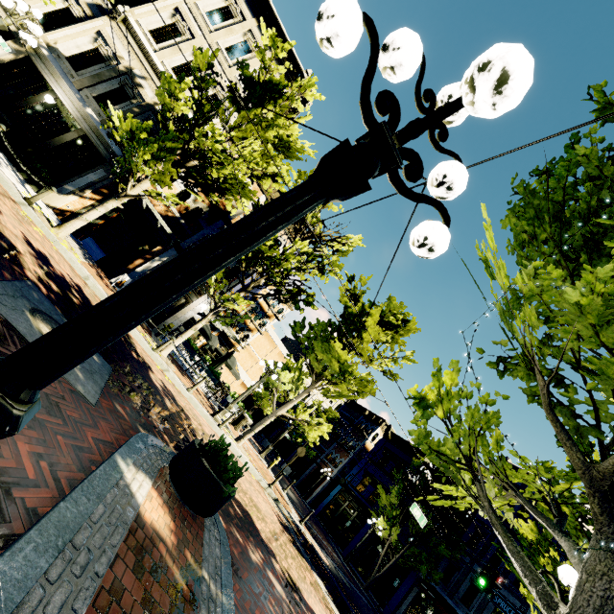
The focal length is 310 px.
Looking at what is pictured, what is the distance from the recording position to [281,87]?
10.9 meters

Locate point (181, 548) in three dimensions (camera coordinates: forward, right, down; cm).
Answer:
(344, -140, 270)

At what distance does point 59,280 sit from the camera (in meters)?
7.08

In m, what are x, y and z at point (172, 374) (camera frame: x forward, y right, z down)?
(11.09, -4.87, 2.44)

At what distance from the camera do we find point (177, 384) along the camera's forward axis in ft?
36.7

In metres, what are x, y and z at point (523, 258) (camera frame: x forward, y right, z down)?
(4.22, 2.98, -0.67)

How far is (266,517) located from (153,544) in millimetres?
7417

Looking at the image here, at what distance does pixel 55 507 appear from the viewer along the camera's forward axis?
7.29ft

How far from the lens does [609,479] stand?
214cm

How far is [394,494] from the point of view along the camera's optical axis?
21562 millimetres

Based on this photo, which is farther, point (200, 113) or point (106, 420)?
point (200, 113)

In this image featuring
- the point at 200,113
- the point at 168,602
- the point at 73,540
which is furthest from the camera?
the point at 200,113

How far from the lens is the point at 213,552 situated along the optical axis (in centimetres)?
400

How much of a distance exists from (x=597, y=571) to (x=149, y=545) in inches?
142

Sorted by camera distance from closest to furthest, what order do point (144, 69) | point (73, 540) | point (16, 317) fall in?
point (73, 540)
point (16, 317)
point (144, 69)

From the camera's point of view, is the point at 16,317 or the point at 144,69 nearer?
the point at 16,317

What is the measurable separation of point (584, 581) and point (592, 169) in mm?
3433

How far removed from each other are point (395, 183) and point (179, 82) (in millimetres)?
12039

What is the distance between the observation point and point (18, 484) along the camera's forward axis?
2.27 metres

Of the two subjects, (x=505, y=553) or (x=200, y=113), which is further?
(x=200, y=113)

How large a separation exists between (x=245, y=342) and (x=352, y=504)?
62.5 ft

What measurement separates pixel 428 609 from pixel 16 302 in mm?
27702

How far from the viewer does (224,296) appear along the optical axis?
39.2 feet
